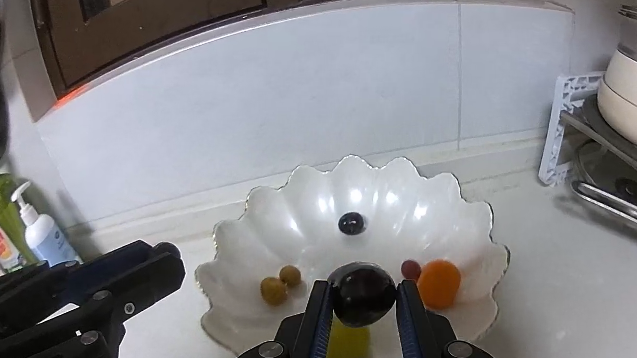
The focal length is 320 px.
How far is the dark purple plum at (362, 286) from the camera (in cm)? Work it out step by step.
Actual size ≈ 2.5 cm
Endpoints: (359, 262), (369, 325)
Size in the image = √((369 - 359)² + (325 - 262)²) = 64 px
Depth = focal length · actual size / size in the image = 320 · 2.5 / 64 = 12.5 cm
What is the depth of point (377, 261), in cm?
34.6
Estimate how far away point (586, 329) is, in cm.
24.5
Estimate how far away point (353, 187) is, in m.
0.389
